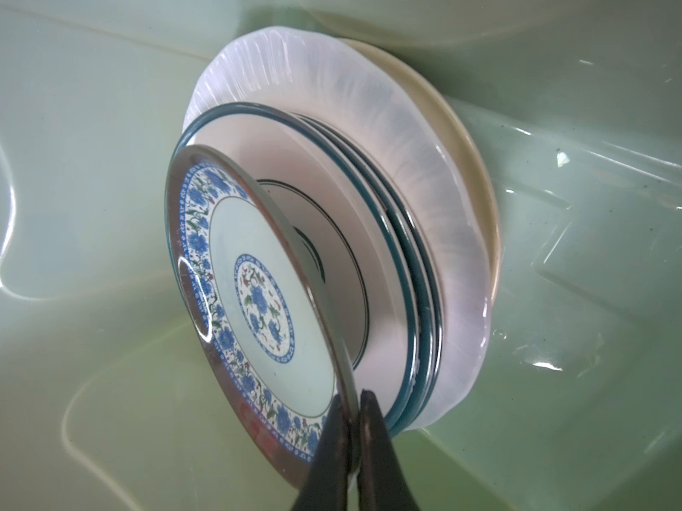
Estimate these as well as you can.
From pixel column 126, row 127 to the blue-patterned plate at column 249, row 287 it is 12.2 centimetres.
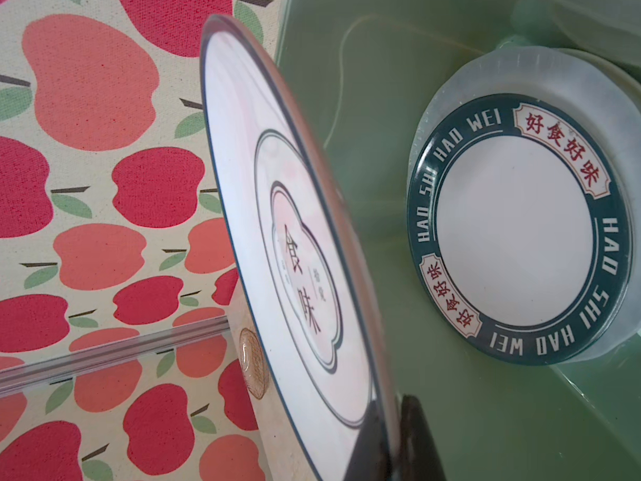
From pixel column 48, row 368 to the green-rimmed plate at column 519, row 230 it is 104.3 centimetres.
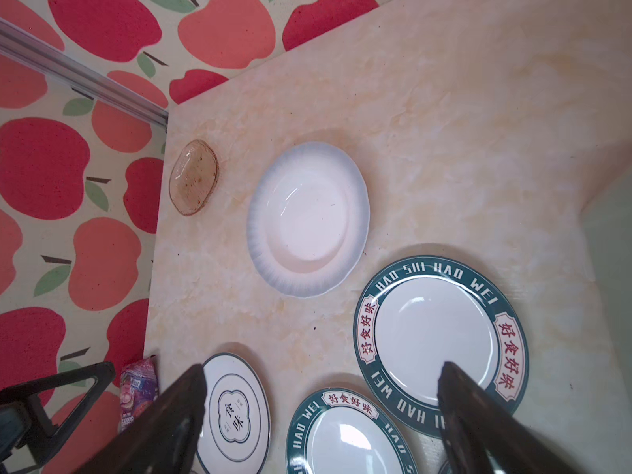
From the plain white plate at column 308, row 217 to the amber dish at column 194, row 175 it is 32.1 centimetres.
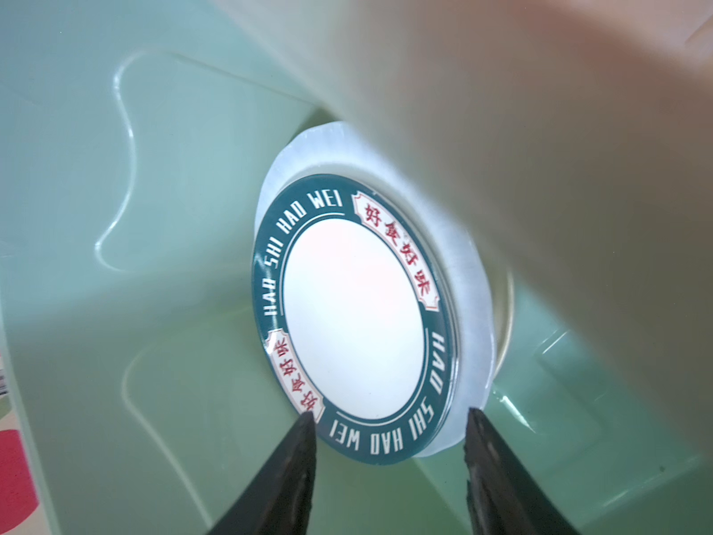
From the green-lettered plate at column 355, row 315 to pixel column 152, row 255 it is 14.2 centimetres.
